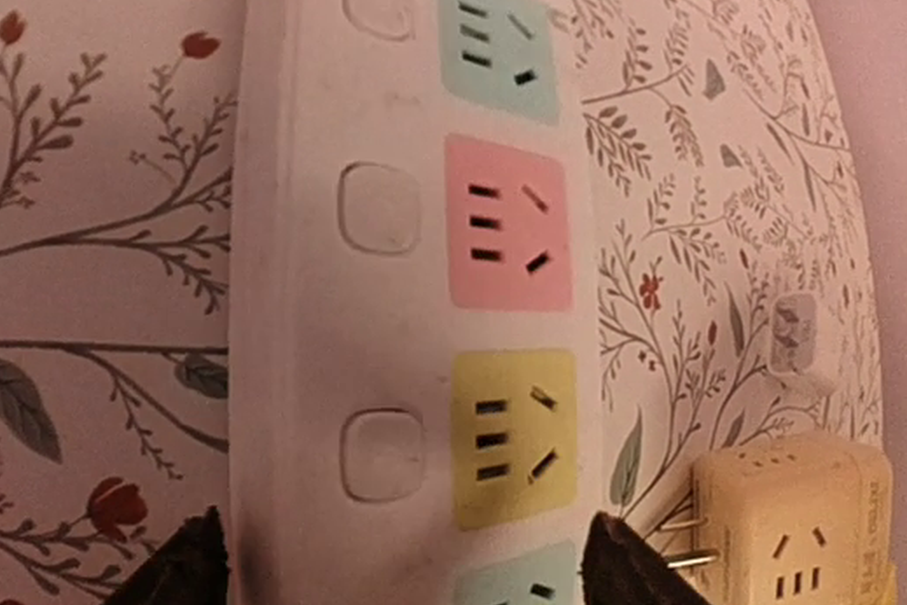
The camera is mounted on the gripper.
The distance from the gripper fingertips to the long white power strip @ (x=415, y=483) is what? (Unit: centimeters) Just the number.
1.2
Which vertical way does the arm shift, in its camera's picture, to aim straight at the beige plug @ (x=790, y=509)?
down
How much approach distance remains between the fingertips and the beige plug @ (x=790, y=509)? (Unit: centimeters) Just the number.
3.0
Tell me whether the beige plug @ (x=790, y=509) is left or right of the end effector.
right
